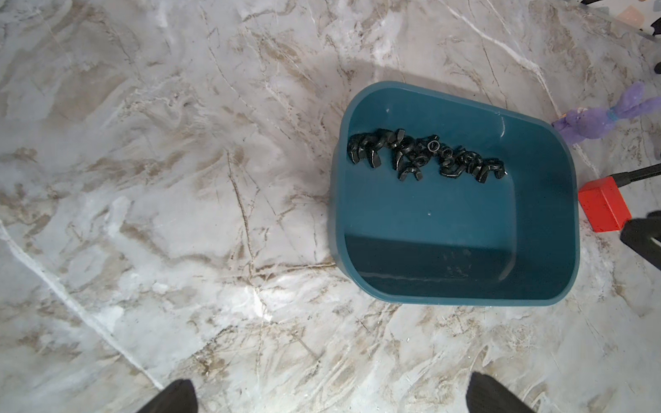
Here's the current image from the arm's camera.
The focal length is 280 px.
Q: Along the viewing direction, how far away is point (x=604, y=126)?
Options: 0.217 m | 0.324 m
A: 0.324 m
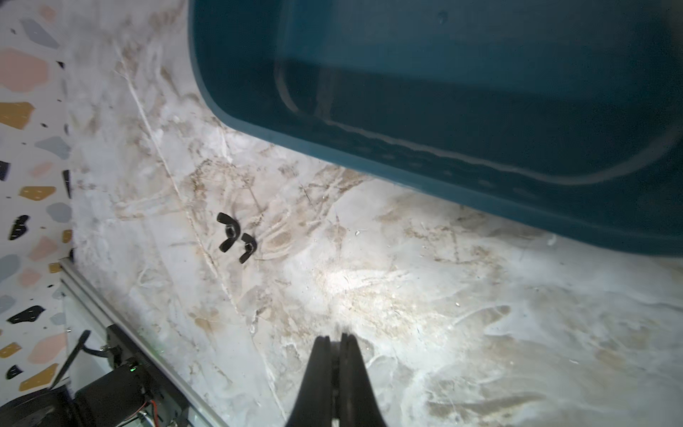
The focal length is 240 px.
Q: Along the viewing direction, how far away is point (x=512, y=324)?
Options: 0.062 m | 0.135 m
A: 0.135 m
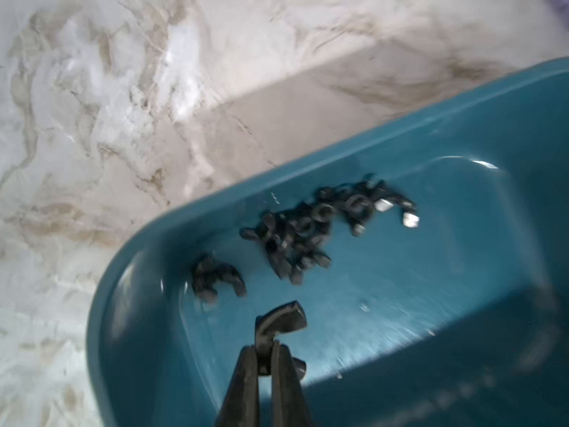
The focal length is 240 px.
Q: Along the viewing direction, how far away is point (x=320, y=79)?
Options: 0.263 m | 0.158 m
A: 0.158 m
